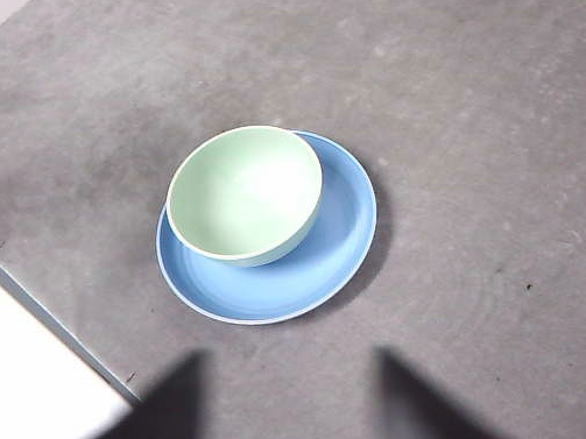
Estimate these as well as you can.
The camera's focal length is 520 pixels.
From the lens, the bowl at (x=245, y=193) is about 0.49 m away.
The spot at (x=577, y=417) lies at roughly 0.35 m from the camera.
The distance from the bowl at (x=245, y=193) to the spot at (x=340, y=30) is 0.24 m.
From the look of it, the spot at (x=205, y=366) is 0.43 m from the camera.
The spot at (x=487, y=155) and the spot at (x=205, y=366) are 0.31 m apart.
